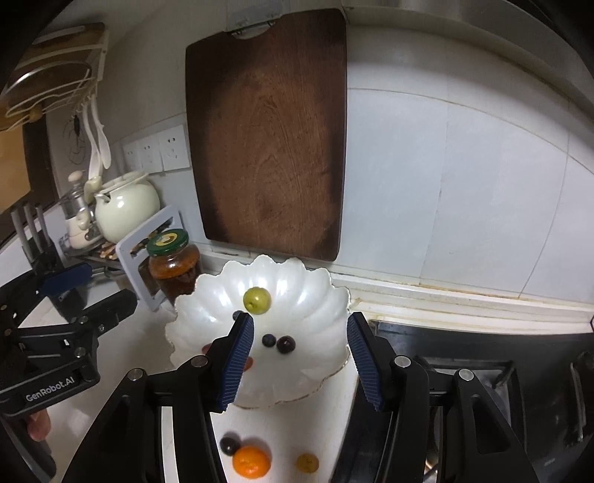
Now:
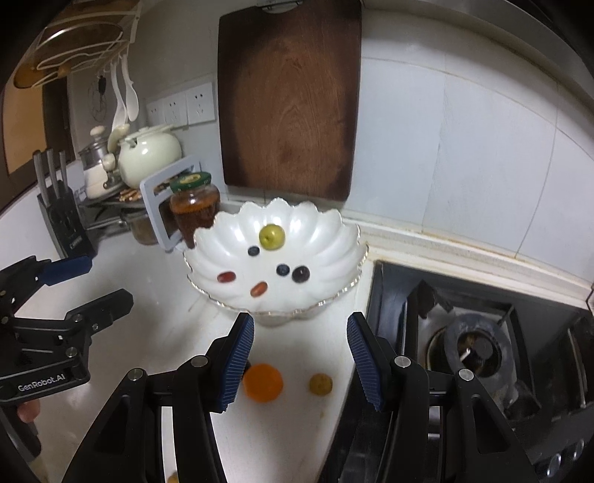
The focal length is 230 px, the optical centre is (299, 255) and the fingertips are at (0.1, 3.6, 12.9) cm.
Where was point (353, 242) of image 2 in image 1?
[343, 308]
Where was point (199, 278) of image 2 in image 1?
[182, 355]
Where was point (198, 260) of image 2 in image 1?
[180, 333]
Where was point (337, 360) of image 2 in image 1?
[324, 439]
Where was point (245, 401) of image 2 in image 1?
[235, 475]
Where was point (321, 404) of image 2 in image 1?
[309, 478]
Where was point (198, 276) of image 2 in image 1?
[180, 353]
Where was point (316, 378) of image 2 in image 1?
[302, 460]
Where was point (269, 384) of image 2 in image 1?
[257, 464]
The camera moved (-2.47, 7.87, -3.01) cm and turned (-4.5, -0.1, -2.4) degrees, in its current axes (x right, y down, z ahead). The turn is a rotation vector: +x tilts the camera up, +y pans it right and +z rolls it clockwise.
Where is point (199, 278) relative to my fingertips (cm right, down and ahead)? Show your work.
Same point in image 1: (182, 355)
Lens distortion: too large to triangulate
Depth by eye ≈ 30.7 cm
Right of the camera ≈ -14.5 cm
Down from the camera ≈ 3.3 cm
From the fingertips = (right, down, depth) - fingertips = (-14.5, 3.3, 30.7) - (0.1, 3.6, 12.9) = (-14.6, -0.3, 17.8) cm
If I closed now, would that point be between the fingertips? no
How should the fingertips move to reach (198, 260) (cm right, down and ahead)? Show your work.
Same point in image 1: (180, 333)
Lens distortion: too large to triangulate
Depth by eye ≈ 34.2 cm
Right of the camera ≈ -16.1 cm
Down from the camera ≈ 0.7 cm
From the fingertips = (right, down, depth) - fingertips = (-16.1, 0.7, 34.2) - (0.1, 3.6, 12.9) = (-16.2, -2.9, 21.3) cm
If I closed now, would that point be between the fingertips? no
